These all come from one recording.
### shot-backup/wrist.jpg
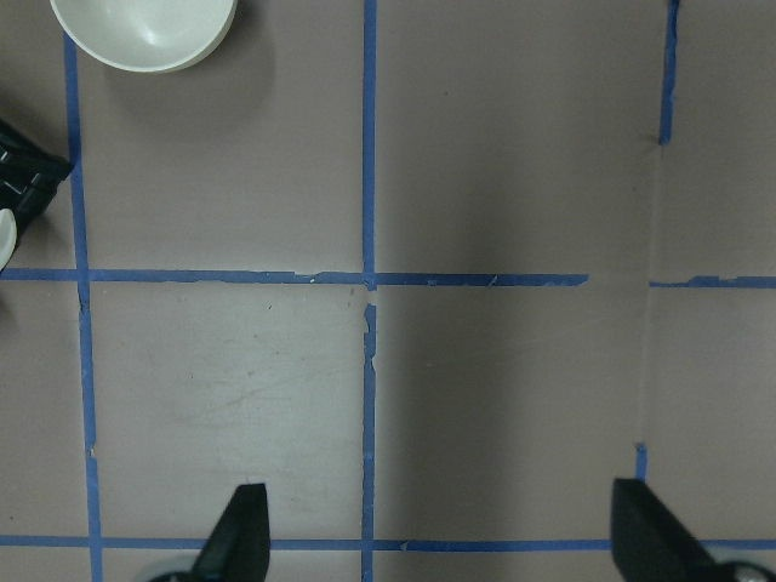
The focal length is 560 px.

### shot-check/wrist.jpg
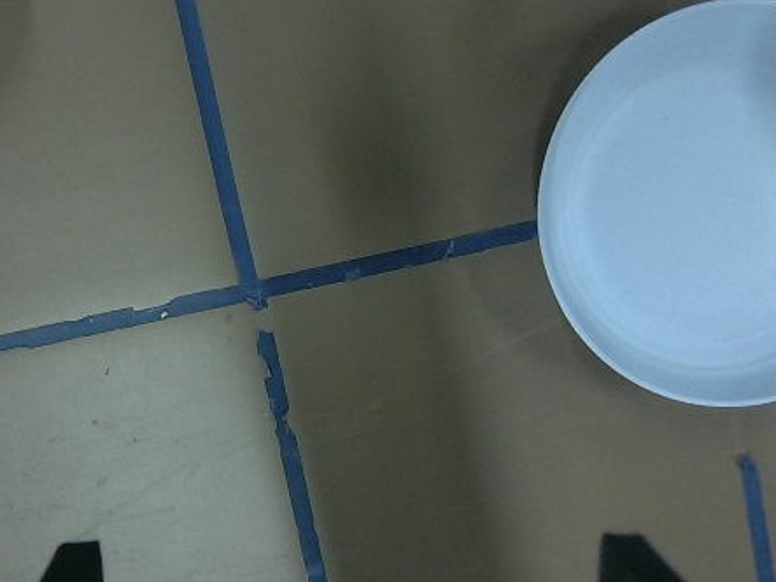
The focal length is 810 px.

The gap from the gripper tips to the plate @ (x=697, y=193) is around 34.3 cm.
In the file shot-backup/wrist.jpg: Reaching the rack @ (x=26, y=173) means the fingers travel 30.5 cm to the left, 12.3 cm up and 30.3 cm forward.
